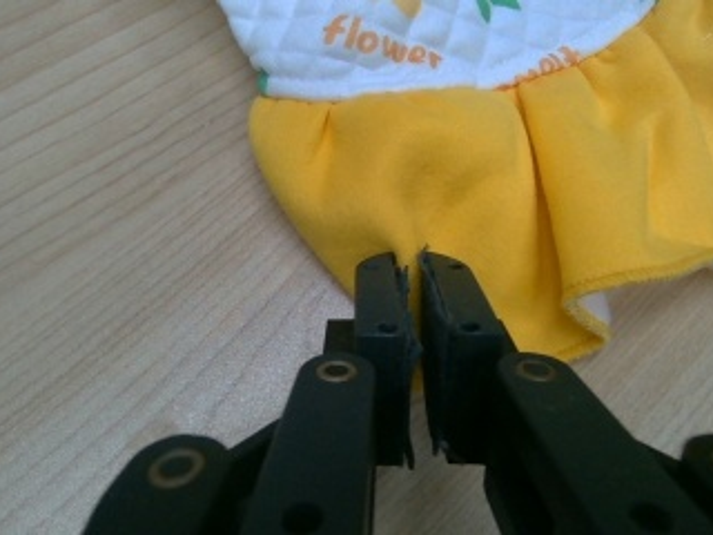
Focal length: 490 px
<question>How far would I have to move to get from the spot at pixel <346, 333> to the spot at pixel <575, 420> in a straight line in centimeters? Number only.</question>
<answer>4.1</answer>
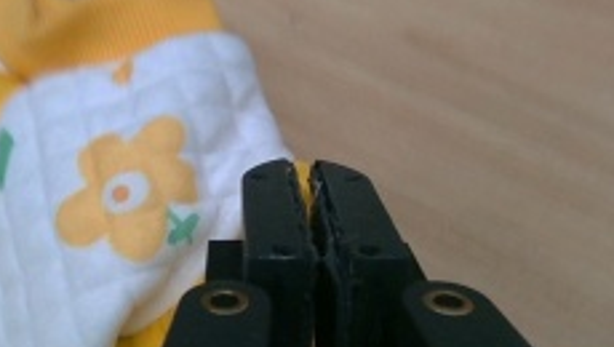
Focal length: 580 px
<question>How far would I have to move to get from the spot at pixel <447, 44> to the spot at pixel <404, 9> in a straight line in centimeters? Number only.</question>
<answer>2.0</answer>
